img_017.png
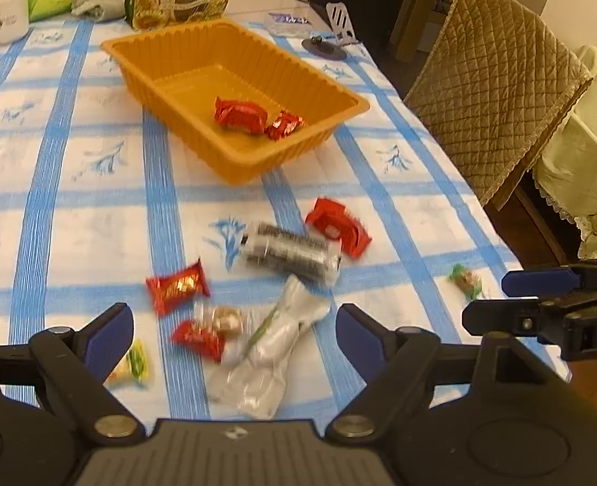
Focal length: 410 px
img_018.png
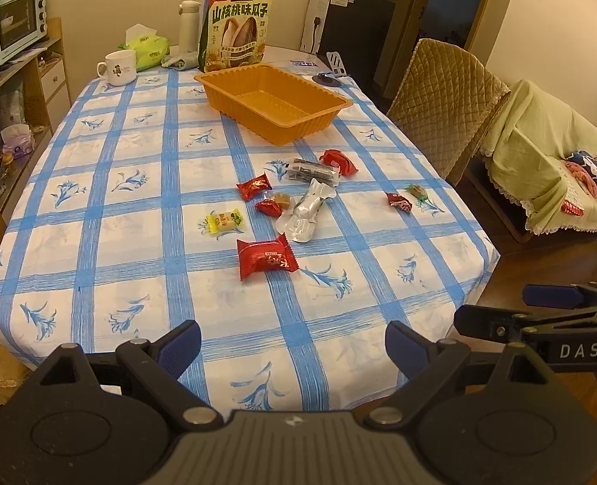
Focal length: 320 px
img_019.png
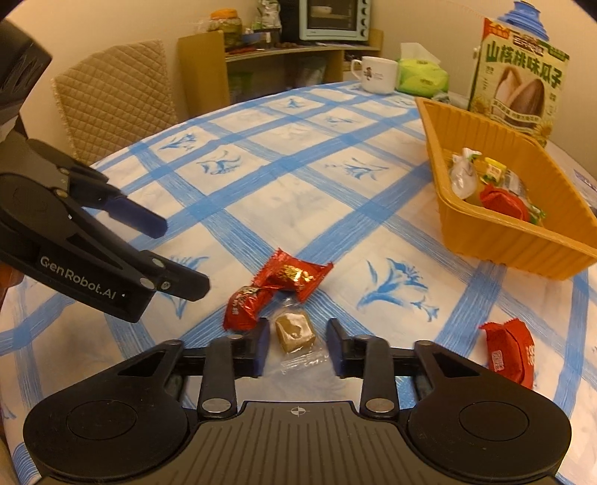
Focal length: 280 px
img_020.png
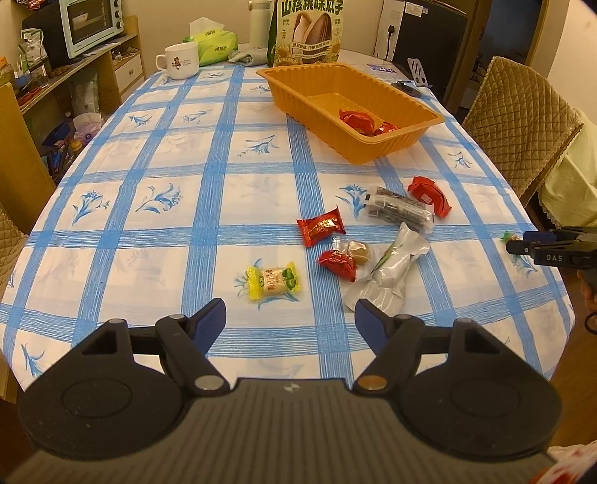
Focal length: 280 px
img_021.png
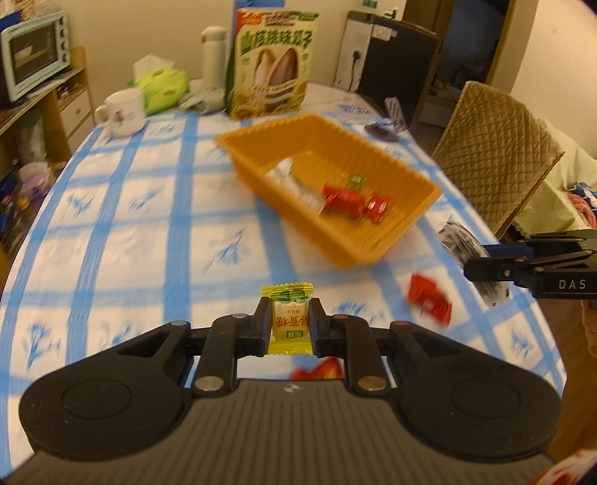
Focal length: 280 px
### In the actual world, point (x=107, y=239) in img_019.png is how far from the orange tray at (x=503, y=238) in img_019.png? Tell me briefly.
Roughly 0.254 m.

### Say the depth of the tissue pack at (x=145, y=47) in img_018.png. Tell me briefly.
0.713 m.

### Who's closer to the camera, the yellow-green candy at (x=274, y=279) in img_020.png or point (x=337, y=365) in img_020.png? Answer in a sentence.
I'd say point (x=337, y=365) in img_020.png.

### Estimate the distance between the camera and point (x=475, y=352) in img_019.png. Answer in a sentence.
It's about 0.156 m away.

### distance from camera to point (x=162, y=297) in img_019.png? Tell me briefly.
Estimated at 0.190 m.

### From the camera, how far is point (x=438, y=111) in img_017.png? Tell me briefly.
Close to 1.029 m.

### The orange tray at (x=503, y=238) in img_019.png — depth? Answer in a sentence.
I'd estimate 0.175 m.

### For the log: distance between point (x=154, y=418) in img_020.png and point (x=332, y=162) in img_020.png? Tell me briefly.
approx 0.373 m

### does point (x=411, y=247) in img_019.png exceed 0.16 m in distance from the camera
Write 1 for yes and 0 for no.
1

